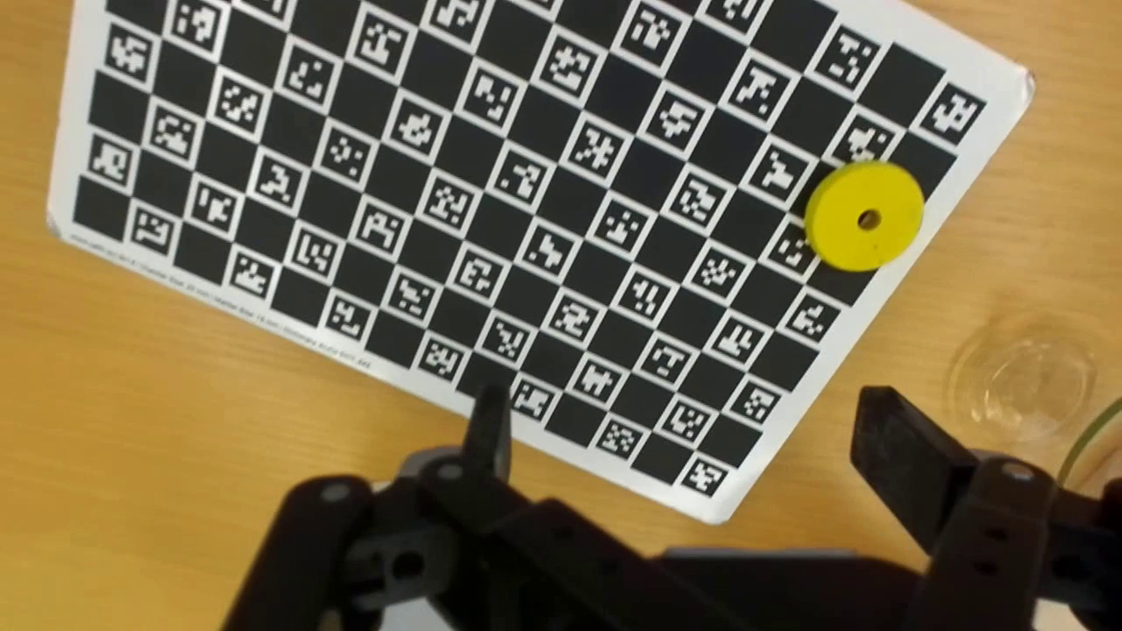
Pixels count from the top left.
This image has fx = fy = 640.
> Suppose a camera move to centre the yellow disc is too small. Which side of centre will the yellow disc still be on, left or right?
right
> Which side edge of the frame is the yellow disc farthest from: left or right?
left
